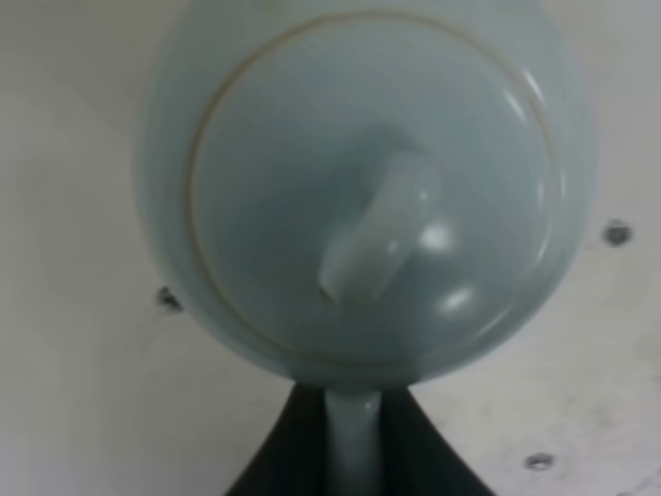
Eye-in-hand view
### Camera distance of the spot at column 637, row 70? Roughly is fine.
0.22 m

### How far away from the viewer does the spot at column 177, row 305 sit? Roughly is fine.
0.22 m

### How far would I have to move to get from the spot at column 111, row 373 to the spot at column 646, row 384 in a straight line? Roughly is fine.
0.20 m

